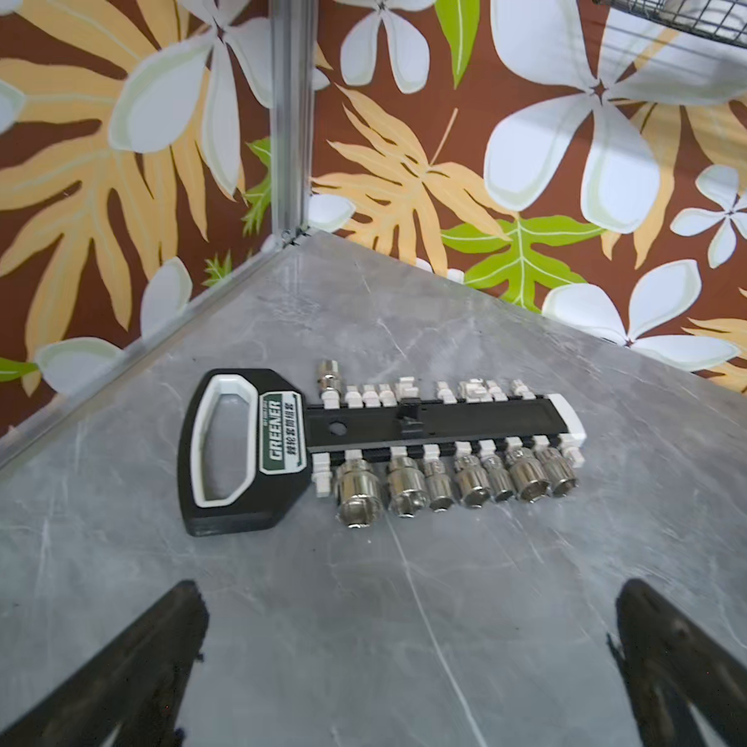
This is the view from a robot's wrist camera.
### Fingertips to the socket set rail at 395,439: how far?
about 22.3cm

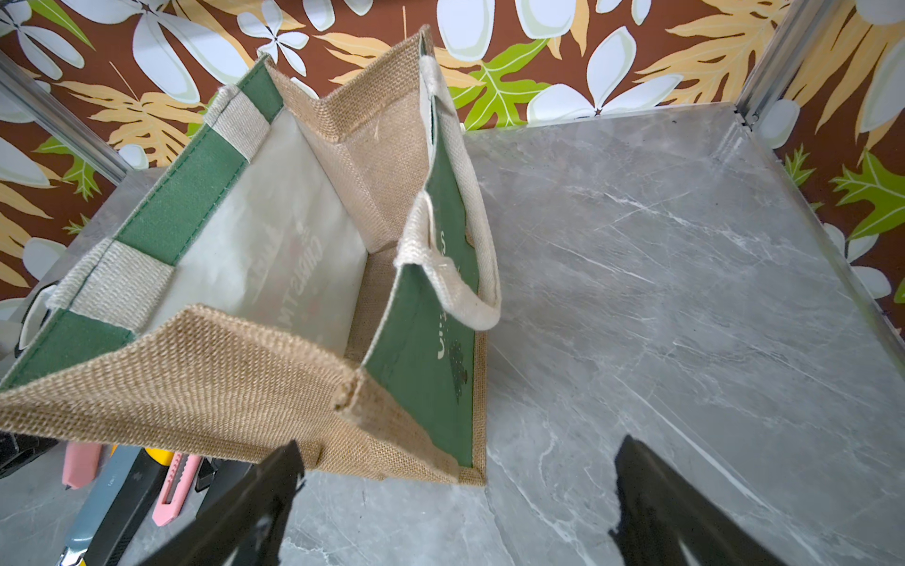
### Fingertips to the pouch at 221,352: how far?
about 10.2cm

